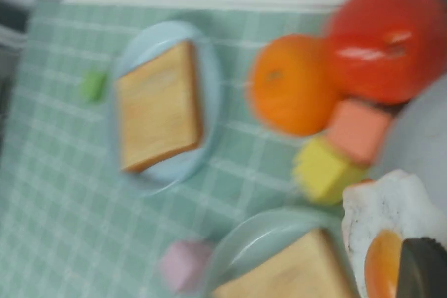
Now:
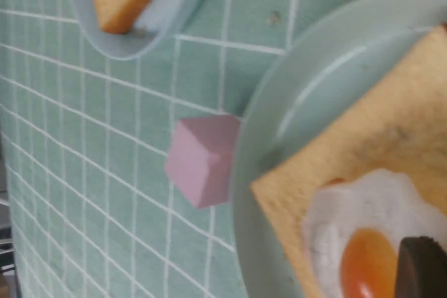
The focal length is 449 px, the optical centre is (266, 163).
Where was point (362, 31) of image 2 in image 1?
[281, 222]
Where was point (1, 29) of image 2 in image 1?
[22, 132]
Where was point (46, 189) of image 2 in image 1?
[26, 264]
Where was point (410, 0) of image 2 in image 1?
[302, 216]
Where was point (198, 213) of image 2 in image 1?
out of view
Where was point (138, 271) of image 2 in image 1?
out of view
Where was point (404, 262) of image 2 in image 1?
on the gripper
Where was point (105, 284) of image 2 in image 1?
out of view
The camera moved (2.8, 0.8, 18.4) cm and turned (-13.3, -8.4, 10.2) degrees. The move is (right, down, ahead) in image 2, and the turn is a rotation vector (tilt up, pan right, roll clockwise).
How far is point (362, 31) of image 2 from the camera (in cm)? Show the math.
In image 1: (281, 222)
Lens distortion: small
Corrected for the turn = (281, 222) rotated by (13.3, 8.4, -10.2) degrees = (349, 108)
Disparity in y = 108 - 31 = 77 px
Pixels from centre = 108 - 163 = -55 px
Depth = (focal length * move down - pixels from centre * move ahead) / disparity = (449 * 0.8 - (-55) * 18.4) / 77 = (359.2 - (-1012)) / 77 = 1371.2 / 77 = 17.8 cm
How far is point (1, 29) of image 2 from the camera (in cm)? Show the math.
In image 1: (22, 132)
Lens distortion: small
Corrected for the turn = (22, 132) rotated by (13.3, 8.4, -10.2) degrees = (85, 67)
Disparity in x = 85 - 1 = 84 px
Pixels from centre = 85 - 266 = -181 px
Depth = (focal length * move right - pixels from centre * move ahead) / disparity = (449 * 2.8 - (-181) * 18.4) / 84 = (1257.2 - (-3330.4)) / 84 = 4587.6 / 84 = 54.6 cm
